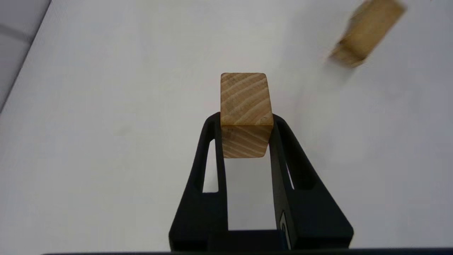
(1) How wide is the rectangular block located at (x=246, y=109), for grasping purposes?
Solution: 0.025m.
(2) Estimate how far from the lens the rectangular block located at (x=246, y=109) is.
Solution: 0.113m.
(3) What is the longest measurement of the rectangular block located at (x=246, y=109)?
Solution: 0.048m.
